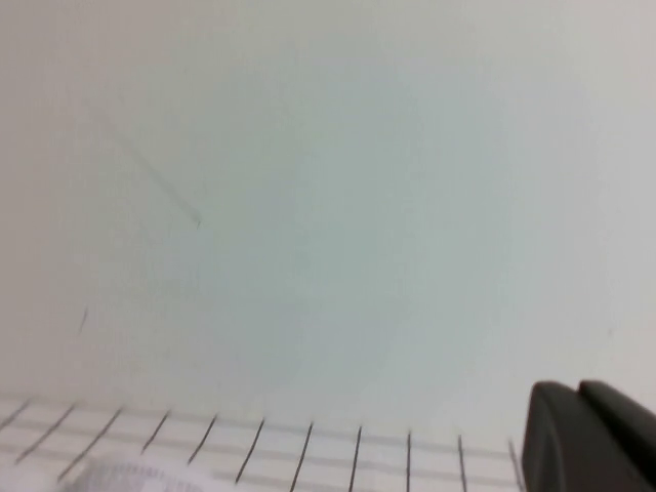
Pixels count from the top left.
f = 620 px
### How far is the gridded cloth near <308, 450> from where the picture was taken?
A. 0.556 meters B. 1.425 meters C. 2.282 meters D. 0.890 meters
A

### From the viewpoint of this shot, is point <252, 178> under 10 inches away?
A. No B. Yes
A

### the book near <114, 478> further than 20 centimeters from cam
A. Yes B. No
A

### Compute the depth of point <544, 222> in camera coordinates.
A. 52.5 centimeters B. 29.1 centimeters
A

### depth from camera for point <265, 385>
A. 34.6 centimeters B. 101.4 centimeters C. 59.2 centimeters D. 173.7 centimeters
C

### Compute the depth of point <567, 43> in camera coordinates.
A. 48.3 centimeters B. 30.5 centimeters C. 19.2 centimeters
A

